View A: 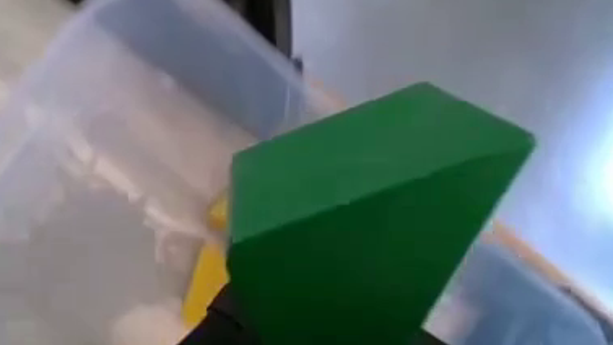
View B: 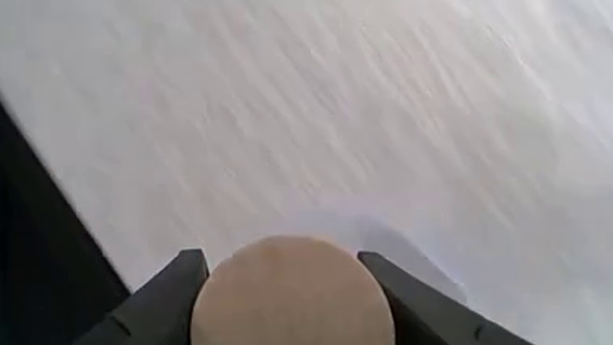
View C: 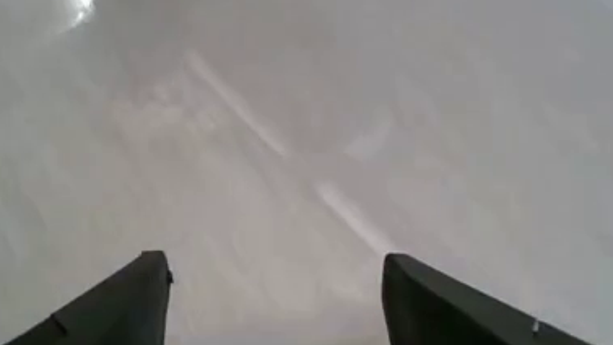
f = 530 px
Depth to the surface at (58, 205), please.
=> About 26.7 cm
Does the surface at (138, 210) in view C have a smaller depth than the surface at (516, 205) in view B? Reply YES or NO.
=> NO
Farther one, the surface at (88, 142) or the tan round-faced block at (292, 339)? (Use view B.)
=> The surface at (88, 142)
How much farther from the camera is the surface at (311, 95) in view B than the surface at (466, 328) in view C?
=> 13.4 cm
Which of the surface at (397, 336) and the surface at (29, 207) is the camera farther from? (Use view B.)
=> The surface at (29, 207)
